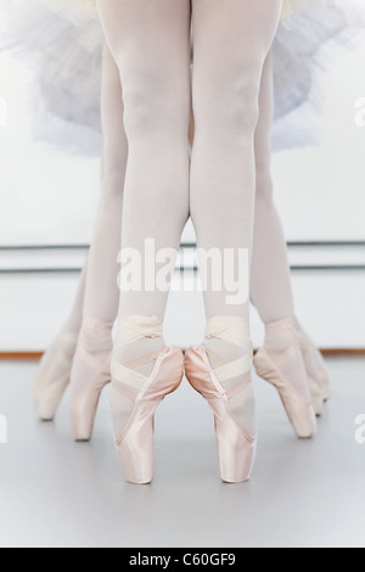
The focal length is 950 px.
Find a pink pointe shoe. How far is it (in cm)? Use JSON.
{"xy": [141, 394], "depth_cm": 125.1}
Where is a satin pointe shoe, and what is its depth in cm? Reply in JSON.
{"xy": [228, 392], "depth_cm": 125.4}
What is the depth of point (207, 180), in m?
1.280
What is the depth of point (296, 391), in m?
1.484
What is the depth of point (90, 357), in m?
1.492
